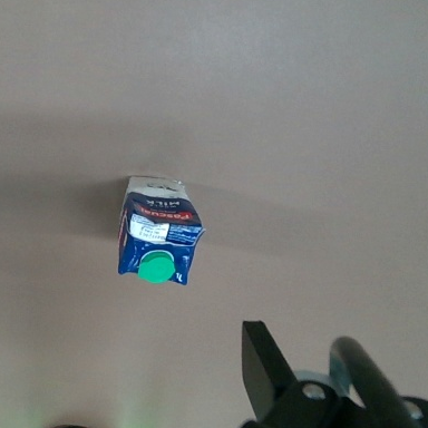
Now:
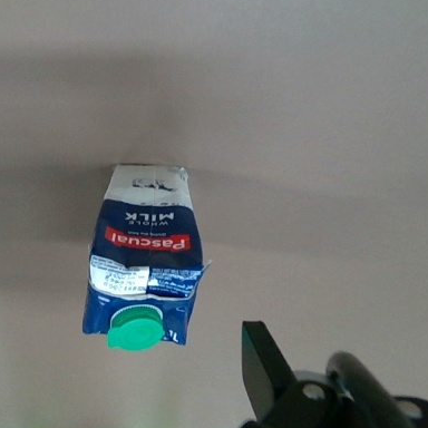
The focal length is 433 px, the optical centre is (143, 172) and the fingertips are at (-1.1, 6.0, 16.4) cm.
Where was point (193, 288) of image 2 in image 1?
[195, 239]
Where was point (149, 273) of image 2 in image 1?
[169, 227]
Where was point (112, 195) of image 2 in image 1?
[134, 190]
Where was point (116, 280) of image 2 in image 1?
[148, 230]
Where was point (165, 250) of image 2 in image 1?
[176, 219]
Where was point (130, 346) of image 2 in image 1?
[152, 278]
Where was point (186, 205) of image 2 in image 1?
[186, 199]
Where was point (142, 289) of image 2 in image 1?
[163, 238]
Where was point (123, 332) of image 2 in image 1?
[149, 266]
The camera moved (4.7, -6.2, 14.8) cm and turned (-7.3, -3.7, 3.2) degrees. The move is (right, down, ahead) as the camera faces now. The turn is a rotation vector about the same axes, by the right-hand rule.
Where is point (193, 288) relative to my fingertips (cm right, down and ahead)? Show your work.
Match in image 1: (195, 239)
Lens distortion: small
With the camera's turn undone = (195, 239) rotated by (7.3, 3.7, -3.2) degrees = (225, 180)
Disparity in y = 180 − 288 = -108 px
Pixels from centre = 180 − 172 = 8 px
Depth = (focal length × move down − pixels from centre × move ahead) / disparity = (433 × (-6.2) − 8 × 14.8) / (-108) = (-2684.6 − 118.4) / (-108) = -2803 / (-108) = 26.0 cm
Right of the camera = (x − centre x) × depth / focal length = (193 − 143) × 26.0 / 433 = 3.0 cm
Down from the camera = (y − centre y) × depth / focal length = (288 − 172) × 26.0 / 433 = 7.0 cm
From the fingertips = (right, down, depth) − fingertips = (3.0, 7.0, 26.0) − (-1.1, 6.0, 16.4) = (4.1, 1.0, 9.6) cm
Between the fingers? no
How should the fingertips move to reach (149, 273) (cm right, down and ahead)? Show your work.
Match in image 1: (169, 227)
Lens distortion: small
With the camera's turn undone = (169, 227) rotated by (7.3, 3.7, -3.2) degrees = (198, 169)
Disparity in y = 169 − 273 = -104 px
Pixels from centre = 169 − 172 = -3 px
Depth = (focal length × move down − pixels from centre × move ahead) / disparity = (433 × (-6.2) − (-3) × 14.8) / (-104) = (-2684.6 − (-44.4)) / (-104) = -2640.2 / (-104) = 25.4 cm
Right of the camera = (x − centre x) × depth / focal length = (149 − 143) × 25.4 / 433 = 0.4 cm
Down from the camera = (y − centre y) × depth / focal length = (273 − 172) × 25.4 / 433 = 5.9 cm
From the fingertips = (right, down, depth) − fingertips = (0.4, 5.9, 25.4) − (-1.1, 6.0, 16.4) = (1.5, -0.1, 9.0) cm
Between the fingers? no
